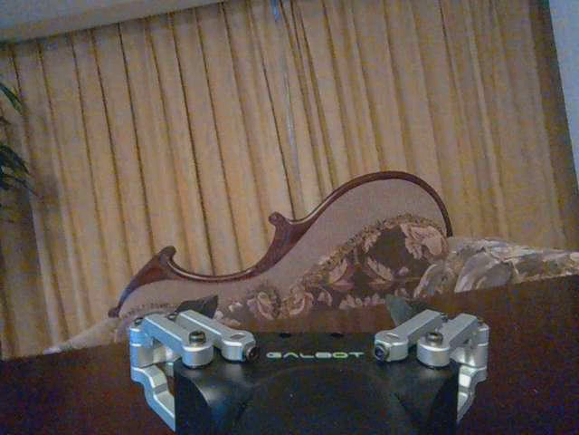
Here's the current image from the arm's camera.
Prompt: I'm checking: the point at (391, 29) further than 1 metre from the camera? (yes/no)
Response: Yes

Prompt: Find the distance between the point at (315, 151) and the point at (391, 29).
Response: 0.9 metres

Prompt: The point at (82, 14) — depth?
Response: 2.0 metres

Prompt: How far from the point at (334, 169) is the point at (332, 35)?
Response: 0.8 metres

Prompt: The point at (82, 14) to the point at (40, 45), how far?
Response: 0.5 metres

